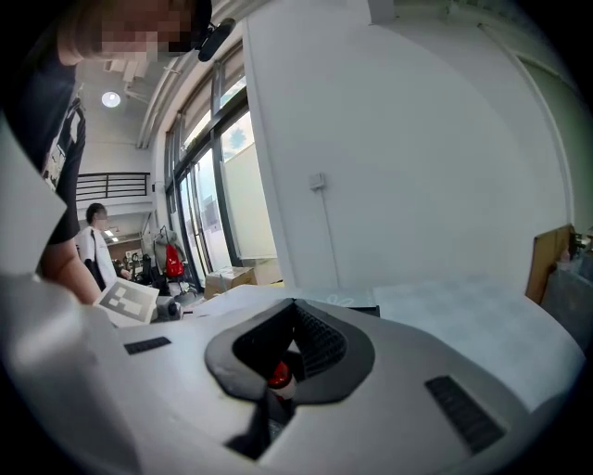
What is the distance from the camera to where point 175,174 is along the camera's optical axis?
2.307 metres

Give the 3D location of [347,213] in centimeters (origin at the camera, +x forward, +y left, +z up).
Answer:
(70.6, -27.3, 10.3)

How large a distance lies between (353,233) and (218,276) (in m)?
1.215

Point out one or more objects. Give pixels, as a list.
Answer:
- red cap (279, 375)

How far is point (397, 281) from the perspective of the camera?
62.3 centimetres

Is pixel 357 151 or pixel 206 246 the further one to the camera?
pixel 206 246

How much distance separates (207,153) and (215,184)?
69.0 cm

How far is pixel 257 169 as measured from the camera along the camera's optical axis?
136.4cm

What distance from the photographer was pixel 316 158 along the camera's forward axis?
73.4 cm

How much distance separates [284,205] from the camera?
0.876 metres

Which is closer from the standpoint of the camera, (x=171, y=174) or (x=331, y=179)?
(x=331, y=179)

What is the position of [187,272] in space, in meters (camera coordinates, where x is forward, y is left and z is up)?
(2.458, 2.275, -0.818)

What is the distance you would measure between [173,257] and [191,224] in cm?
69.7

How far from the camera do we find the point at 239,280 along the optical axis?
1147mm

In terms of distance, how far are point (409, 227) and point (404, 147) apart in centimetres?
39.2

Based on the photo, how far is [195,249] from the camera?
224.3 cm

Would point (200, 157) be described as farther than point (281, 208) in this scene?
Yes

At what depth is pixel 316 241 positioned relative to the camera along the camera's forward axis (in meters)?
0.814
